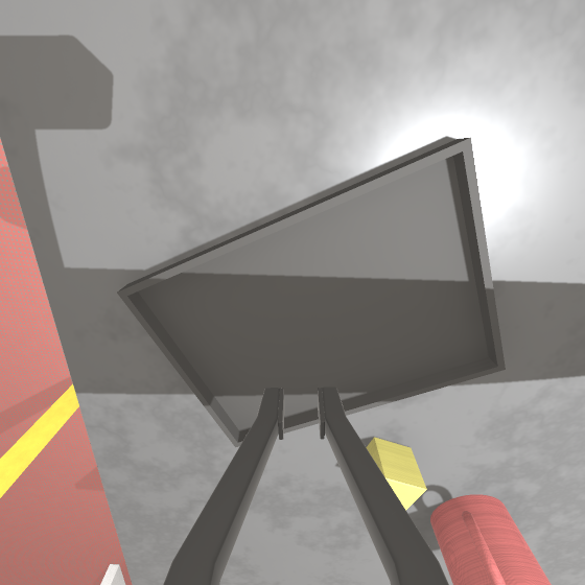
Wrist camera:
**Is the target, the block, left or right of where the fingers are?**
I'm going with right.

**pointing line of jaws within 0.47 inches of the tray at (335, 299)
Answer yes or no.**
No

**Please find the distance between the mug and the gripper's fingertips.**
approx 12.1 inches

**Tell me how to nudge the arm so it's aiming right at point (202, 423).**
About 3.6 inches left and 5.0 inches down.

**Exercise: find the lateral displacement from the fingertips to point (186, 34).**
2.4 inches left, more or less.

